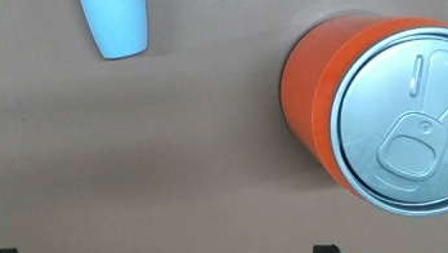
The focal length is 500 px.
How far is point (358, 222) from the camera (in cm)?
64.8
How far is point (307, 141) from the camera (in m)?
0.518
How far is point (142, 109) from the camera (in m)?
0.629
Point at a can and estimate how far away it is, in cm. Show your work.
Pixel: (404, 103)
Edge pixels: (356, 194), (442, 22)
Span in the image = √((442 - 356)² + (194 - 22)²) = 192 px
True span ≈ 16.4 cm
Depth = focal length × true span / span in the image = 500 × 16.4 / 192 = 42.7 cm
